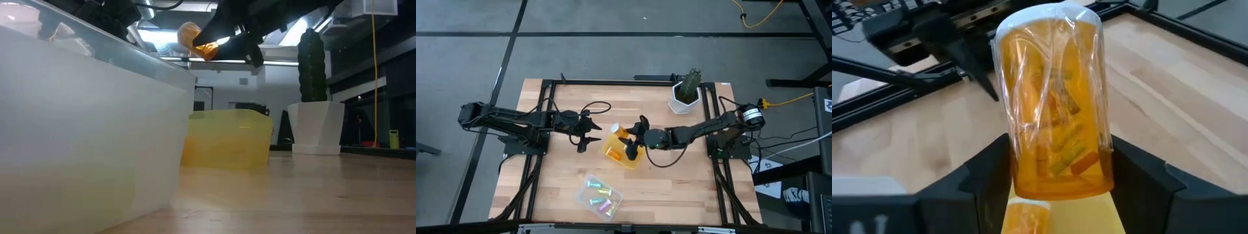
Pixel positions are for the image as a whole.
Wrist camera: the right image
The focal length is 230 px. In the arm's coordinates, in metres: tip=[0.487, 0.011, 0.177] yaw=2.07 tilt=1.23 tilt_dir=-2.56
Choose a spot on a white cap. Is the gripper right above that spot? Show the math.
White cap: at (1044, 14)
Spot straight below the gripper: (1062, 142)
Offset right in the picture ~ 0.004 m
Offset up in the picture ~ 0.020 m
Picture right, in the arm's axes = (cos(yaw), sin(yaw)) = (cos(2.07), sin(2.07)) = (-0.479, 0.878)
Picture up, in the arm's axes = (-sin(yaw), cos(yaw)) = (-0.878, -0.479)
Move = offset right * picture right + offset up * picture up = 0.004 * (-0.479, 0.878) + 0.020 * (-0.878, -0.479) = (-0.019, -0.006) m
Goal = tip + move = (0.487, 0.011) + (-0.019, -0.006) = (0.468, 0.005) m
Distance to move = sqrt((-0.019)**2 + (-0.006)**2) = 0.01992 m
Lined up (within 0.02 m)? 0.01992 < 0.02, so yes
